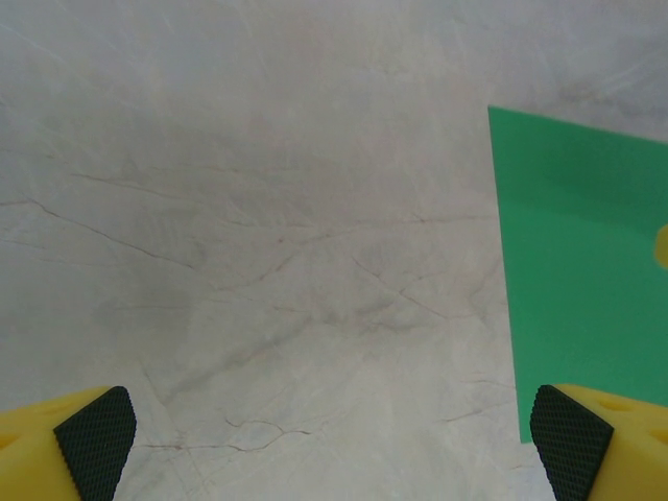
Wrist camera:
From the jaws, how far left or right is the green sheet near (582, 192) (millimetres)? Format: JSON Count right as positive. -> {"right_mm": 166}
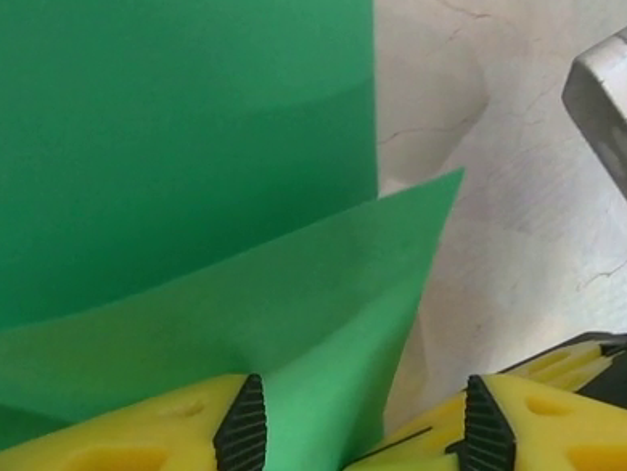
From the jaws, how far left or right is the green paper near (312, 309) (millimetres)? Format: JSON Count right as positive. -> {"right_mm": -10}
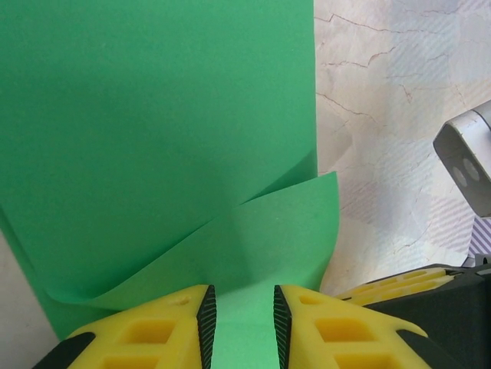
From the jaws, how far left or right is the green sheet near (154, 115) (millimetres)? Format: JSON Positive means right. -> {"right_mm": -22}
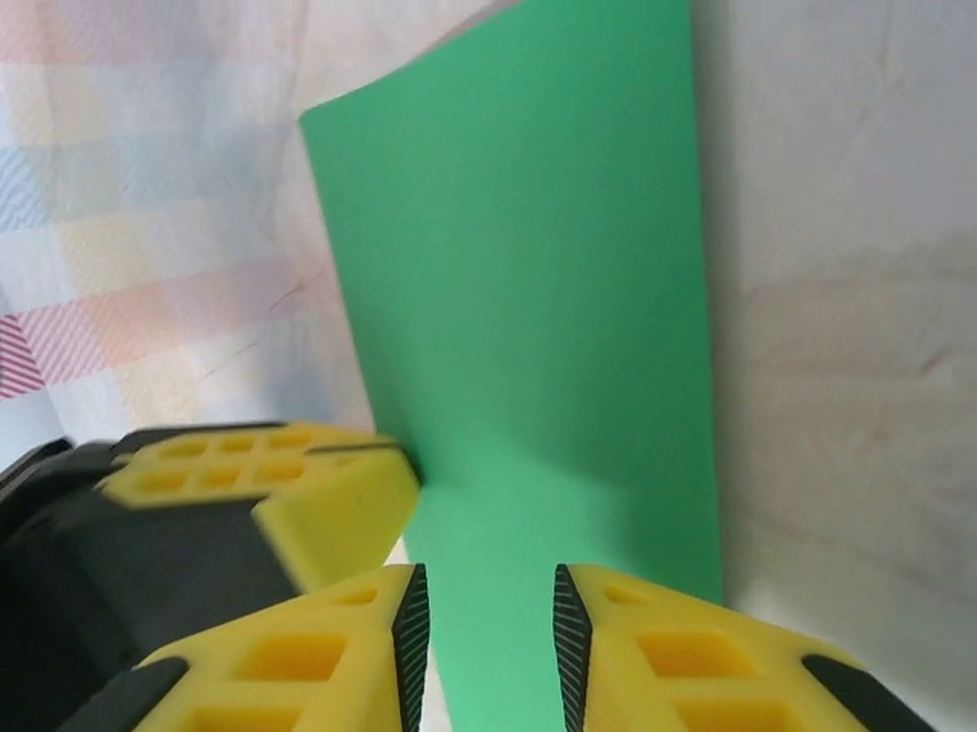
From the jaws, how far left or right is the green sheet near (510, 182) (millimetres)? Format: JSON Use signs: + is right. -> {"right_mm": 3}
